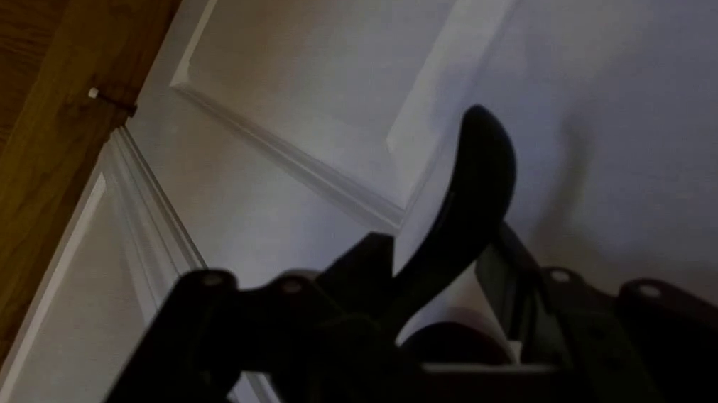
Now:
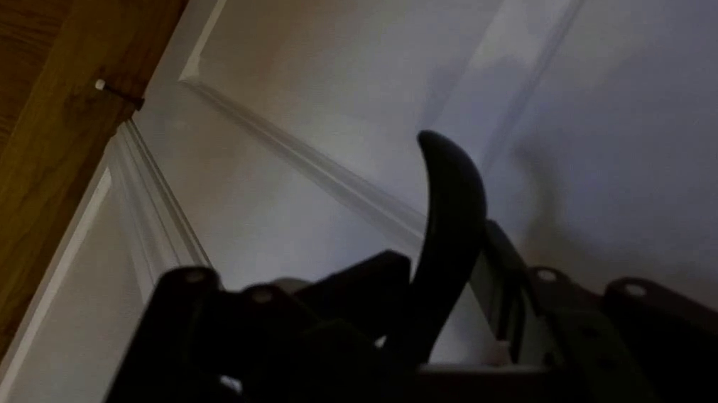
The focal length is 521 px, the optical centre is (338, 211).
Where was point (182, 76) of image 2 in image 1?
[172, 83]
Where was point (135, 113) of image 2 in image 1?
[128, 120]
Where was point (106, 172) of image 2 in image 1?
[101, 176]
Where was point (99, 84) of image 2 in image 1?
[93, 92]
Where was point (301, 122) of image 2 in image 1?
[281, 121]
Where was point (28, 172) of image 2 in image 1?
[24, 180]
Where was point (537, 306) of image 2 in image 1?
on the gripper
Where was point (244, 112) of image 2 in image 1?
[230, 114]
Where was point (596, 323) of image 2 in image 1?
on the gripper
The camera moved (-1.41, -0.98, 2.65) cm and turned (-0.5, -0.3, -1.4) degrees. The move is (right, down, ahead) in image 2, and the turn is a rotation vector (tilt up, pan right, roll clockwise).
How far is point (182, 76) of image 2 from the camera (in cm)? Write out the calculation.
In image 1: (172, 83)
Lens distortion: small
With the camera's turn undone = (172, 83) rotated by (0.5, 0.3, 1.4) degrees = (178, 74)
Disparity in x = 178 - 182 = -4 px, too small to triangulate
Estimated depth ≈ 74.3 cm
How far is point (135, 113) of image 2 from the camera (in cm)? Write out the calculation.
In image 1: (128, 120)
Lens distortion: small
With the camera's turn undone = (128, 120) rotated by (0.5, 0.3, 1.4) degrees = (133, 110)
Disparity in y = 110 - 113 = -3 px, too small to triangulate
Estimated depth ≈ 92.1 cm
